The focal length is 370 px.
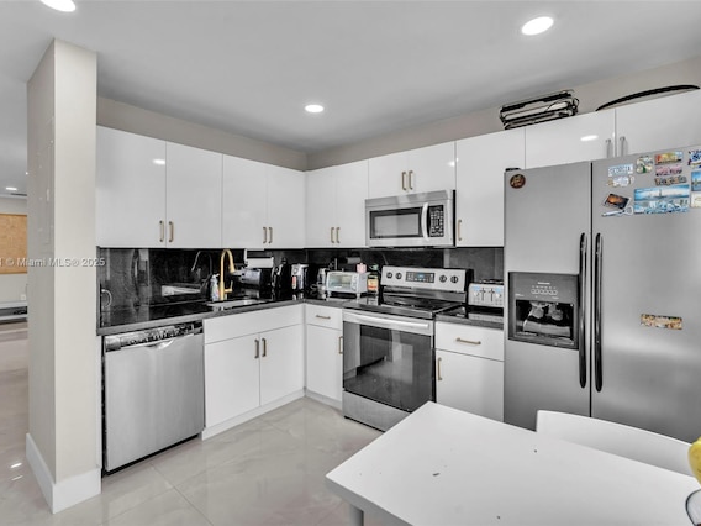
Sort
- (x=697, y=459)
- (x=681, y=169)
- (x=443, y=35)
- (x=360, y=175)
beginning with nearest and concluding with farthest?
(x=697, y=459) < (x=681, y=169) < (x=443, y=35) < (x=360, y=175)

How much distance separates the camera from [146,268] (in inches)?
115

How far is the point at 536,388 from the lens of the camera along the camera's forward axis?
77.9 inches

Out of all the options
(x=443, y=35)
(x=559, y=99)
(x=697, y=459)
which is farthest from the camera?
(x=559, y=99)

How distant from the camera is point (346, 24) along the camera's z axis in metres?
1.78

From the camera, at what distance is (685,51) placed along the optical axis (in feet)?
6.87

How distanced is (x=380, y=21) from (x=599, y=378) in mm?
2007

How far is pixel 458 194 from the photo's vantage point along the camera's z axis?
275 centimetres

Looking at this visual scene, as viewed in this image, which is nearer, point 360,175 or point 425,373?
point 425,373

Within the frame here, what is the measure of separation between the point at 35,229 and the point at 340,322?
2.18 meters

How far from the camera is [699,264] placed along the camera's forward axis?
1.57 metres

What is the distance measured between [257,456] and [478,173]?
248 centimetres

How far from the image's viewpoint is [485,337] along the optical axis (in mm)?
2320

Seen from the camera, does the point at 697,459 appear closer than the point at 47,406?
Yes

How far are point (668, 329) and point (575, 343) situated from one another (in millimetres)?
366

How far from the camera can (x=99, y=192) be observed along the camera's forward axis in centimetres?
230

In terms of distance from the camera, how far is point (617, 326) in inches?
68.7

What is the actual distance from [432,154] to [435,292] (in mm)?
1107

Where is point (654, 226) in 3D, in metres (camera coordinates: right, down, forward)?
(1.34, -0.16, 1.66)

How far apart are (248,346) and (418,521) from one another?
7.70ft

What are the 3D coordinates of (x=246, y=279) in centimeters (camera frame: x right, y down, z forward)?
(-99, 16, 345)

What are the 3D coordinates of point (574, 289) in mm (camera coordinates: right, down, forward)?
(1124, 133, 1876)

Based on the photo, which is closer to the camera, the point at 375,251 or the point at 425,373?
the point at 425,373
